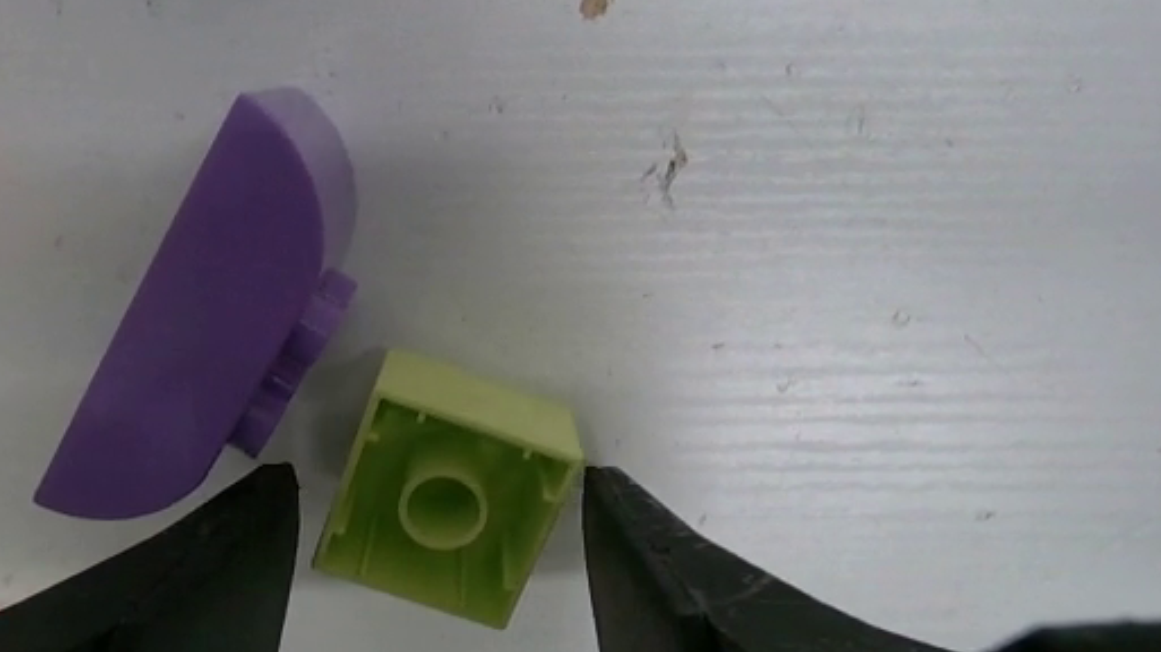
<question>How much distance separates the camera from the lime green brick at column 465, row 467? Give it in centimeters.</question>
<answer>13.6 cm.</answer>
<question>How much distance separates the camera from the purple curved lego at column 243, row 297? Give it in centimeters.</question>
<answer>11.1 cm.</answer>
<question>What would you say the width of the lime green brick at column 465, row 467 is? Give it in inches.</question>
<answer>1.3 in.</answer>
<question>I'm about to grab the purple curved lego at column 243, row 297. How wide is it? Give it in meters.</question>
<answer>0.026 m.</answer>
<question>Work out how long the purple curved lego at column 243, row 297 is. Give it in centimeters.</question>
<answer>6.2 cm.</answer>
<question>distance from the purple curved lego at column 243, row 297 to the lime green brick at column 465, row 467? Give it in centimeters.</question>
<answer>4.4 cm.</answer>
